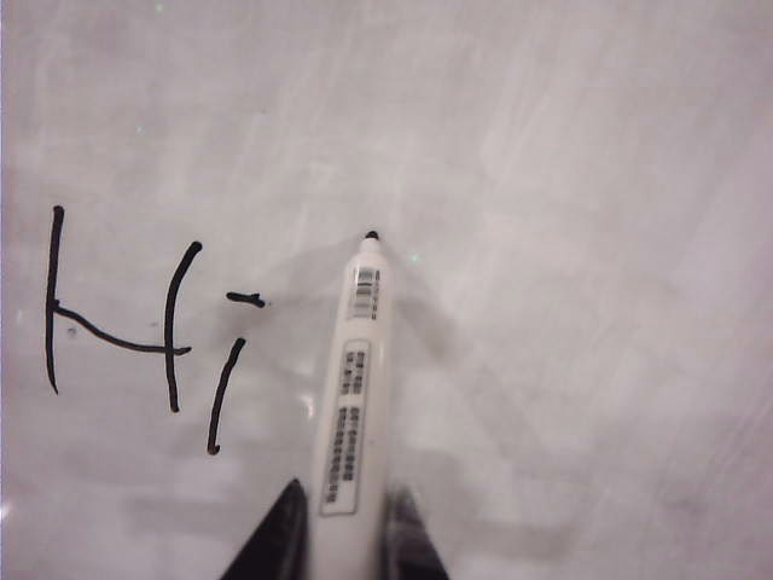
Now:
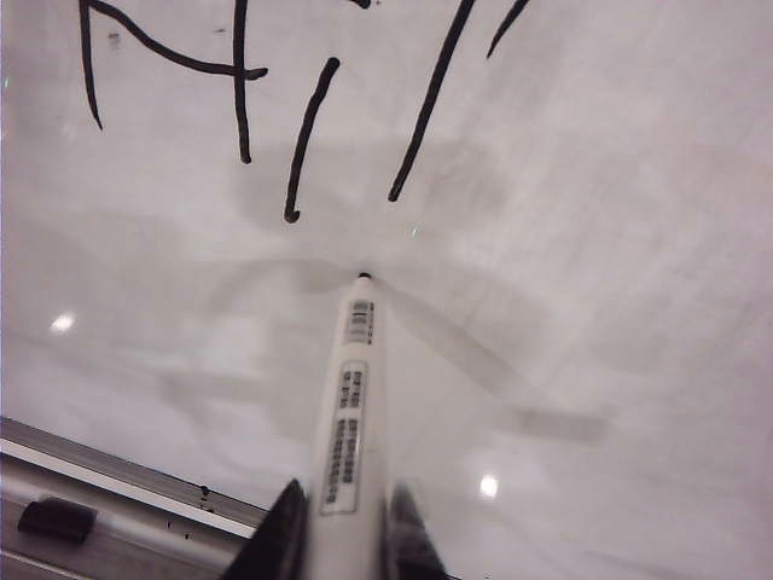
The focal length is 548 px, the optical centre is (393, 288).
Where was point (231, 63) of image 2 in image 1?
[162, 345]
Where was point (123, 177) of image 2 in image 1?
[73, 428]
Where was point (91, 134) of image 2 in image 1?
[48, 397]
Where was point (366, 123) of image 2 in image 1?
[269, 380]
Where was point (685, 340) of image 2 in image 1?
[546, 526]
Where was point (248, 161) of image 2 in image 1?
[176, 410]
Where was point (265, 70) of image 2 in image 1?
[189, 348]
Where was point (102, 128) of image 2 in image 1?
[57, 393]
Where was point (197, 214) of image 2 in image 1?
[134, 453]
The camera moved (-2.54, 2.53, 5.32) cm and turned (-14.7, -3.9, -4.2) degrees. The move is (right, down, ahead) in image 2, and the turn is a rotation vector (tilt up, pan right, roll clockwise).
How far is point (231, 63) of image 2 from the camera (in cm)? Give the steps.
In image 1: (162, 345)
Lens distortion: small
Corrected for the turn = (162, 345) rotated by (14.7, 3.9, 4.2) degrees = (204, 188)
Shift in y = 188 - 63 = 125 px
Pixels from centre = 188 - 288 = -100 px
Depth = (focal length * move down - pixels from centre * move ahead) / shift = (548 * 2.53 - (-100) * 5.32) / 125 = (1386.44 - (-532)) / 125 = 1918.44 / 125 = 15.3 cm
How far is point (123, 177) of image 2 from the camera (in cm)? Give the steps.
In image 1: (73, 428)
Lens distortion: small
Corrected for the turn = (73, 428) rotated by (14.7, 3.9, 4.2) degrees = (125, 261)
Shift in y = 261 - 177 = 84 px
Pixels from centre = 261 - 288 = -27 px
Depth = (focal length * move down - pixels from centre * move ahead) / shift = (548 * 2.53 - (-27) * 5.32) / 84 = (1386.44 - (-143.64)) / 84 = 1530.08 / 84 = 18.2 cm
